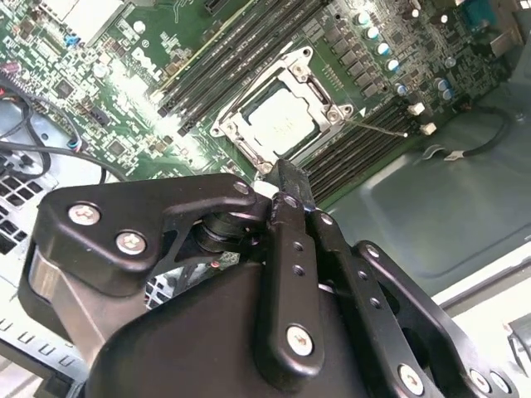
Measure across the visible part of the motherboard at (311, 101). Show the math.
Actual size ≈ 34.1 cm
Edges: (52, 101), (473, 101)
Size in the image = 473 - 52 = 421 px
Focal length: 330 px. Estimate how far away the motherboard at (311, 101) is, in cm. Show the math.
Distance = focal length * actual size / size in the image = 330 * 34.1 / 421 = 26.7 cm
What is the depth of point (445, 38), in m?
0.247
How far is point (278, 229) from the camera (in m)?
0.098
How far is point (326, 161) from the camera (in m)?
0.288
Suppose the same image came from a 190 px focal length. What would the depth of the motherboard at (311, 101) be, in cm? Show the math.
Distance = focal length * actual size / size in the image = 190 * 34.1 / 421 = 15.4 cm
